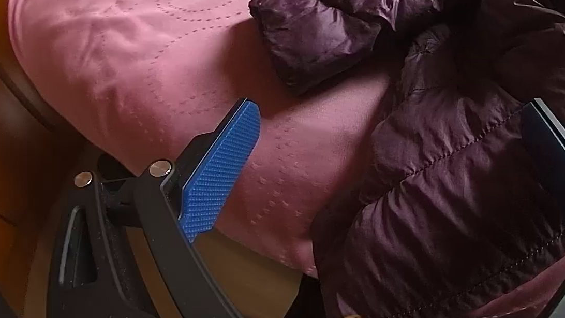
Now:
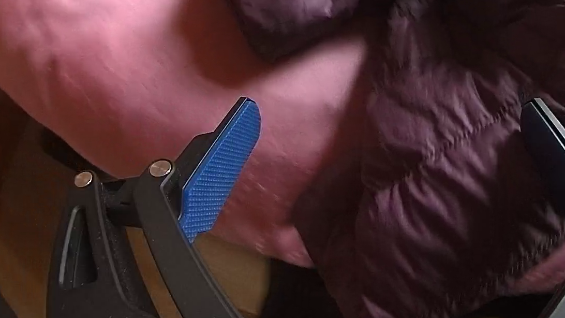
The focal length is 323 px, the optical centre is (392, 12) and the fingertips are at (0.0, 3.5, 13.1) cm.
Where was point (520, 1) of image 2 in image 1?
[516, 29]
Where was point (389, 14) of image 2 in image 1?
[408, 51]
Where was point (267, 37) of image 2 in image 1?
[292, 73]
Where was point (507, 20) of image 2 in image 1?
[506, 48]
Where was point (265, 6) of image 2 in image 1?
[290, 46]
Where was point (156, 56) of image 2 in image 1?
[201, 90]
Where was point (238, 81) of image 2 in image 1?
[272, 113]
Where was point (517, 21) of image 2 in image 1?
[513, 48]
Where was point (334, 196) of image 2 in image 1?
[341, 211]
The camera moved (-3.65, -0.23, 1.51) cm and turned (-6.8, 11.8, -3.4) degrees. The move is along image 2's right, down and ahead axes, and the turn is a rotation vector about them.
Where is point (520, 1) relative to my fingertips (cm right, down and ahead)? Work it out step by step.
In image 1: (516, 29)
Lens distortion: small
With the camera's turn undone = (516, 29) rotated by (6.8, -11.8, 3.4) degrees = (444, -4)
Shift in x = 444 - 520 = -76 px
Pixels from centre = 444 - 392 = 52 px
Depth = (focal length * move right - pixels from centre * move ahead) / shift = (323 * (-3.65) - 52 * 1.51) / (-76) = (-1178.95 - 78.52) / (-76) = -1257.47 / (-76) = 16.5 cm
Right of the camera ≈ 7.0 cm
Down from the camera ≈ -0.6 cm
Offset = (right, down, depth) - fingertips = (7.0, -0.6, 16.5) - (0.0, 3.5, 13.1) = (7.0, -4.1, 3.4) cm
Between the fingers? no
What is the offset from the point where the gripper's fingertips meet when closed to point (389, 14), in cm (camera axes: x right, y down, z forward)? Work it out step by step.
In image 1: (408, 51)
Lens distortion: small
With the camera's turn undone = (408, 51) rotated by (6.8, -11.8, 3.4) degrees = (340, 11)
Shift in x = 340 - 389 = -49 px
Pixels from centre = 340 - 392 = -52 px
Depth = (focal length * move right - pixels from centre * move ahead) / shift = (323 * (-3.65) - (-52) * 1.51) / (-49) = (-1178.95 - (-78.52)) / (-49) = -1100.43 / (-49) = 22.5 cm
Right of the camera = (x - centre x) * depth / focal length = (389 - 392) * 22.5 / 323 = -0.2 cm
Down from the camera = (y - centre y) * depth / focal length = (14 - 12) * 22.5 / 323 = 0.1 cm
Offset = (right, down, depth) - fingertips = (-0.2, 0.1, 22.5) - (0.0, 3.5, 13.1) = (-0.2, -3.4, 9.4) cm
Between the fingers? no
